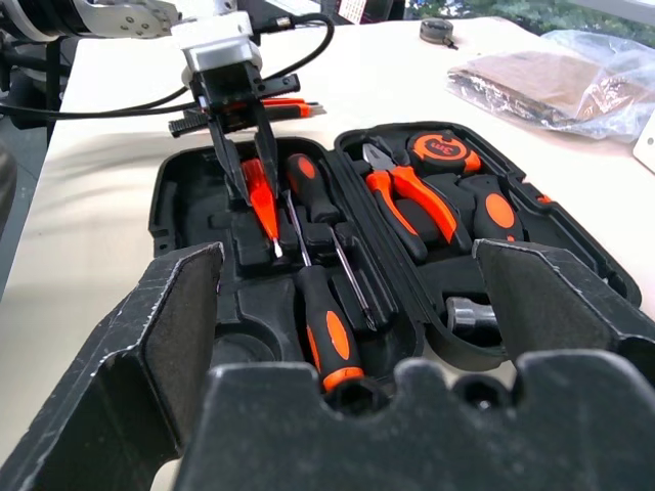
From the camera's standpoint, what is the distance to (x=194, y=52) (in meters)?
0.268

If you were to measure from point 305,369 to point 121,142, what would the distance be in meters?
0.418

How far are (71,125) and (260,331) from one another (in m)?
0.349

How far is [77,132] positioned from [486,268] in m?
0.444

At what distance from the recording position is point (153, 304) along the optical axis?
0.064 m

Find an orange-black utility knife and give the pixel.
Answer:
[292, 105]

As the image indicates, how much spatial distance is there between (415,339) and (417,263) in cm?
6.4

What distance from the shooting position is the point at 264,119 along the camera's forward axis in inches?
12.33

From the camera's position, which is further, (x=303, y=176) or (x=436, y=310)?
(x=303, y=176)

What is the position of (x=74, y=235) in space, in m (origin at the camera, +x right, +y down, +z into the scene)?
(-0.187, -0.005, 0.301)

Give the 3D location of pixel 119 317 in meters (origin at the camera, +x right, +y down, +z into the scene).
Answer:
(-0.031, 0.012, 0.062)

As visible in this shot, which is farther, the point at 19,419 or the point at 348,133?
the point at 348,133

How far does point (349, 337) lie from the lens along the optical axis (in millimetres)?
221

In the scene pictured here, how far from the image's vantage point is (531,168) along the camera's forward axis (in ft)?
1.325

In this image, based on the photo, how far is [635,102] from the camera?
43.7 centimetres

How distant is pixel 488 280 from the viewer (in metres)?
0.096

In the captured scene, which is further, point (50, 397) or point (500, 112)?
point (500, 112)

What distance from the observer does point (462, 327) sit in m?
0.232
